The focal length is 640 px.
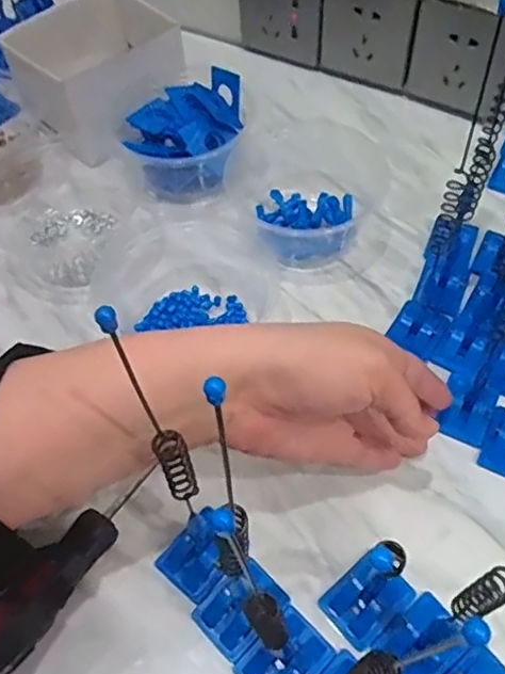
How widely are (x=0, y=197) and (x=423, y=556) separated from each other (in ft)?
1.365

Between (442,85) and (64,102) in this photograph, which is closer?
(64,102)

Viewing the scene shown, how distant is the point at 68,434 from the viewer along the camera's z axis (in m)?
0.258

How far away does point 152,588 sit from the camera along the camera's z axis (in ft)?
1.176

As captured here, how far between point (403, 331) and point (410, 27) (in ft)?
0.902

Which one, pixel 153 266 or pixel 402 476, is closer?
pixel 402 476

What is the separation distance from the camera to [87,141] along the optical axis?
1.724ft

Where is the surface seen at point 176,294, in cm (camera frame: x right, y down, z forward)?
(-5.4, -3.0, 45.8)

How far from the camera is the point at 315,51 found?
0.593 metres

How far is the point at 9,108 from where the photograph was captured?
1.915 feet

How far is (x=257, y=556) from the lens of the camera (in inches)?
14.16

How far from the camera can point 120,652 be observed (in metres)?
0.343

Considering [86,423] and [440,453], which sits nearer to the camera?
[86,423]

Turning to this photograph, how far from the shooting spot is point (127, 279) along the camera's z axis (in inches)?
18.98

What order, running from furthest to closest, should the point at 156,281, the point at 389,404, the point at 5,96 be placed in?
the point at 5,96 → the point at 156,281 → the point at 389,404

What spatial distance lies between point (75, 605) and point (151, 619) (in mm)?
44

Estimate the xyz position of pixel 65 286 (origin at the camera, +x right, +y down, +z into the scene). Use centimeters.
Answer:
(-13.6, -3.7, 47.7)

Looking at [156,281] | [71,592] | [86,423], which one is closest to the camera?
[86,423]

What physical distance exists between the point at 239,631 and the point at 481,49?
1.547ft

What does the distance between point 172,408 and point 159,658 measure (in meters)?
0.158

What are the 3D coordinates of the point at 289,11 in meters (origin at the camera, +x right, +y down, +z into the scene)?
(0.033, -0.294, 0.574)

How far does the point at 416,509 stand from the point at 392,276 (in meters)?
0.179

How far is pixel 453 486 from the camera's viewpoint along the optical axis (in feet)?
1.260
